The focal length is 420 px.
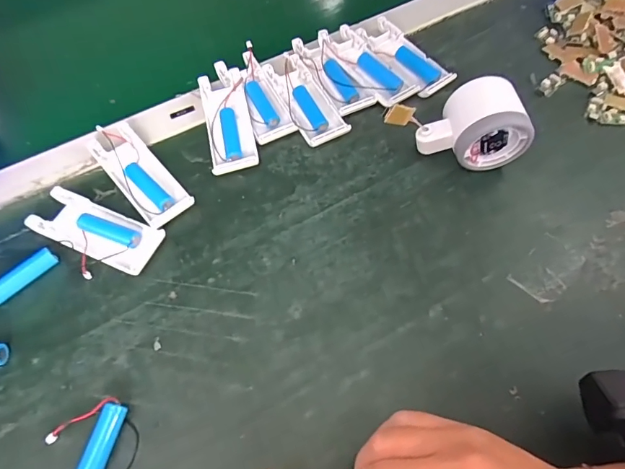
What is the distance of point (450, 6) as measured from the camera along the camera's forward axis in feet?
1.514

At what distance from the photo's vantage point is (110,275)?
0.320m

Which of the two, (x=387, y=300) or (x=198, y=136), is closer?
(x=387, y=300)

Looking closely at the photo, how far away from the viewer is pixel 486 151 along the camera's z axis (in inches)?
13.61

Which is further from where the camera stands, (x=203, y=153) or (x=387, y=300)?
(x=203, y=153)

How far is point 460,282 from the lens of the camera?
315 millimetres

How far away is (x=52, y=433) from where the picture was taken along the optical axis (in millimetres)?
266

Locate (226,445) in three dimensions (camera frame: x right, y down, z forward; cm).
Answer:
(-5.3, 13.1, 26.3)

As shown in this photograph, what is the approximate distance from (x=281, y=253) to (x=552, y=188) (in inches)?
9.03

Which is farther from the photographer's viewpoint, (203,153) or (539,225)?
(203,153)

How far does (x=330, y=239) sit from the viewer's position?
1.098 ft

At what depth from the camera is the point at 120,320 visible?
30.5 centimetres

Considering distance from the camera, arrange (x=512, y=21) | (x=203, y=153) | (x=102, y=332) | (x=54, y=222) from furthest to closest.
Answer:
(x=512, y=21) → (x=203, y=153) → (x=54, y=222) → (x=102, y=332)

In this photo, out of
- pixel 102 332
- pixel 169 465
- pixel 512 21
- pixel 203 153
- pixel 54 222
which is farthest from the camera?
pixel 512 21

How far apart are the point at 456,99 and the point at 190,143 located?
23.3 centimetres

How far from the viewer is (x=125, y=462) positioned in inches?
10.26

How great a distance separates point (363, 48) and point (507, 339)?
29.9 cm

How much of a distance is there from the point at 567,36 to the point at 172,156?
41.2 cm

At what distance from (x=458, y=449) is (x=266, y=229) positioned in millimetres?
204

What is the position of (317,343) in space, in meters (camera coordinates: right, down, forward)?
(0.004, 0.076, 0.295)

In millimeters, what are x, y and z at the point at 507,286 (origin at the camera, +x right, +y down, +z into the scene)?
(144, 38, 313)

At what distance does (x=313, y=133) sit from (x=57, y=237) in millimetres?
226

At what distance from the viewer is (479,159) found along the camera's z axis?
0.356m
